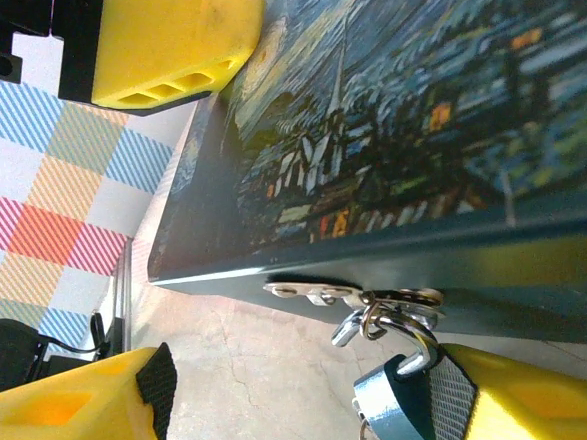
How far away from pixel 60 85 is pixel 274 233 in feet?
0.368

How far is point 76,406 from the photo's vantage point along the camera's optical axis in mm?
73

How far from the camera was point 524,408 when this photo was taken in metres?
0.063

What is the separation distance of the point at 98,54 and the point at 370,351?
0.446 ft

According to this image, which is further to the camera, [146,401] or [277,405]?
[277,405]

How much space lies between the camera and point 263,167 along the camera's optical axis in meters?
0.076

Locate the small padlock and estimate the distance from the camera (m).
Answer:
(396, 413), 0.090 m

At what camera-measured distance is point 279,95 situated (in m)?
0.083

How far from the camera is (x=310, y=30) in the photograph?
8.0cm

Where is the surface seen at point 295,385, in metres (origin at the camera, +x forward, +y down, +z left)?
(0.166, 0.070, -0.001)

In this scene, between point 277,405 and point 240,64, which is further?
point 277,405

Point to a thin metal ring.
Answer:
(362, 439)

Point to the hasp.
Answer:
(351, 297)

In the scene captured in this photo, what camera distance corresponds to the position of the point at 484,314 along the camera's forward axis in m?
0.078

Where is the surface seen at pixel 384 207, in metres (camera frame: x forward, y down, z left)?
(0.044, -0.001, -0.010)

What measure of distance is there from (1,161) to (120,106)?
0.568m

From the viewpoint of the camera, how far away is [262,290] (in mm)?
84

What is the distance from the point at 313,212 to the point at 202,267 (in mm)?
39

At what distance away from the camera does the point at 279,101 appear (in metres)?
0.081

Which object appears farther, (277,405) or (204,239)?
(277,405)
